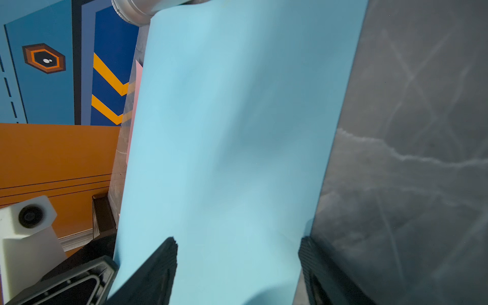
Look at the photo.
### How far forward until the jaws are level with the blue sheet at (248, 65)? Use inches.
The approach depth from the fingertips to the blue sheet at (248, 65) is about 2.6 inches.

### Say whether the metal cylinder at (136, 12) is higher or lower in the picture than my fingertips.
In the picture, the metal cylinder at (136, 12) appears higher than the fingertips.

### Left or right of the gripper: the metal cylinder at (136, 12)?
In the photo, the metal cylinder at (136, 12) is found to the left of the gripper.

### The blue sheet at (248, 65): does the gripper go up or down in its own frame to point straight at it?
To aim directly at the blue sheet at (248, 65), the end effector must shift, in its own frame, up.

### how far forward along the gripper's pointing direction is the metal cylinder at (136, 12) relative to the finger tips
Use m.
Depth-wise, along the approach, the metal cylinder at (136, 12) lies in front of the fingers by 0.168 meters.

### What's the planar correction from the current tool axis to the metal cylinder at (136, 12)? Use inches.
To center the metal cylinder at (136, 12) on the tool axis, the gripper moves 4.5 inches left and 5.1 inches up.

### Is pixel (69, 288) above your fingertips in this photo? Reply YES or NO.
NO.

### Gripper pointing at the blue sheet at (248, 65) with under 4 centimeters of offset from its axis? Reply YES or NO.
NO

